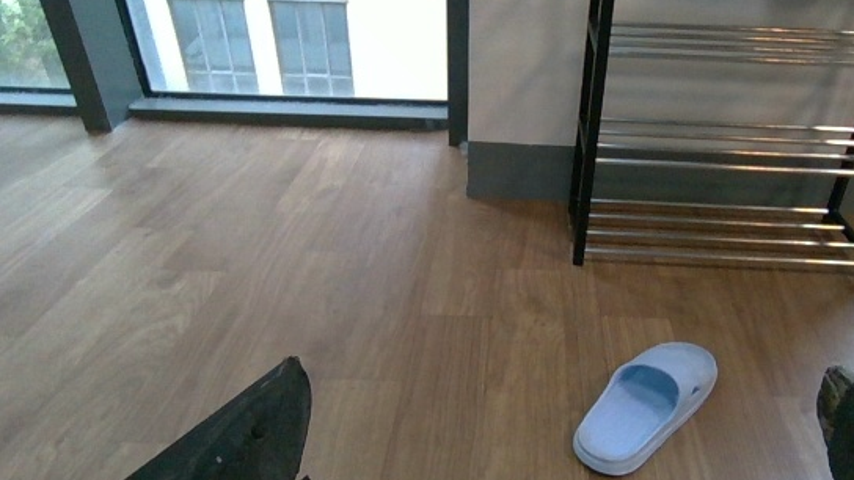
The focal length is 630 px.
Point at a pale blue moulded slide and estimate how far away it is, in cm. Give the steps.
Position in the image: (656, 389)
Opposite edges: (614, 375), (671, 432)
Size in pixels = sqrt((671 - 614)**2 + (432 - 375)**2) = 81 px
Actual size ~ 9.4 cm
Distance from the camera = focal length * actual size / size in pixels = 630 * 9.4 / 81 = 73.1 cm
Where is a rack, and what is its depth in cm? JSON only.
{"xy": [647, 231], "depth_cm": 112.4}
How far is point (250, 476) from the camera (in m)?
0.08
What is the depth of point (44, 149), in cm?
141.2
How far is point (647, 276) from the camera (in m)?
1.00
